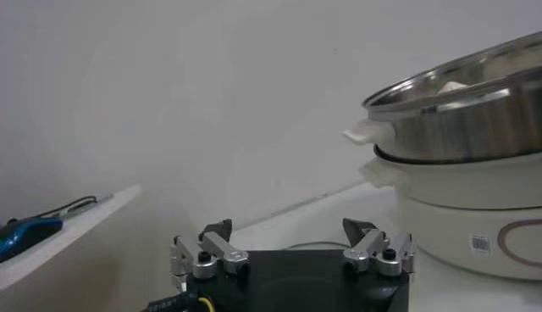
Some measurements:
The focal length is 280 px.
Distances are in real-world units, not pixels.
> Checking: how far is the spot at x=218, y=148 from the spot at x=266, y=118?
Around 0.138m, point to point.
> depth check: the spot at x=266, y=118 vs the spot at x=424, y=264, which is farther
The spot at x=266, y=118 is more distant.
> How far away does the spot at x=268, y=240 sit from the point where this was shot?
0.593m from the camera.
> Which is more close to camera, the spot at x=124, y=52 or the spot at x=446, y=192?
Looks like the spot at x=446, y=192.
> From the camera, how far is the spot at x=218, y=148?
I'd estimate 0.675m.
